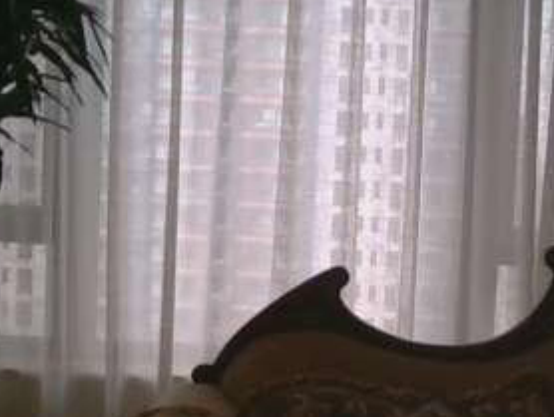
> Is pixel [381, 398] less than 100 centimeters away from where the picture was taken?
no
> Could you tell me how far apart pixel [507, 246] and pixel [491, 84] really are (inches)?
20.4 inches
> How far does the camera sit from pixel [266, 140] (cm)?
252.1 centimeters
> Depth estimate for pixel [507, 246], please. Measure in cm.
246.8 centimeters
